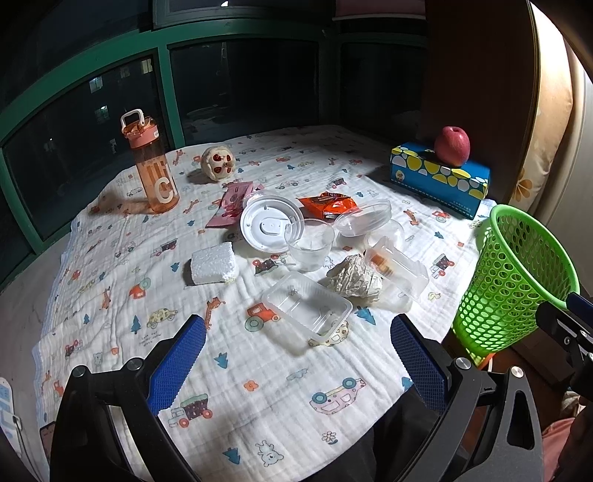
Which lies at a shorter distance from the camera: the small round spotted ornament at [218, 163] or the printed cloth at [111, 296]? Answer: The printed cloth.
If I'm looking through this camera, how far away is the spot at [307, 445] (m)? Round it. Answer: Roughly 0.15 m.
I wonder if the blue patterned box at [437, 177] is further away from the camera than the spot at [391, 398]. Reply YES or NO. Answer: YES.
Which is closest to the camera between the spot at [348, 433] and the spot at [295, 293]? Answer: The spot at [348, 433].
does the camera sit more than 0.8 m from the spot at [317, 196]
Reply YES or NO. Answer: NO.
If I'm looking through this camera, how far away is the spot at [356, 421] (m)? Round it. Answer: Roughly 0.17 m.
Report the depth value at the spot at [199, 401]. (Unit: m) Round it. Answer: Roughly 0.18 m.
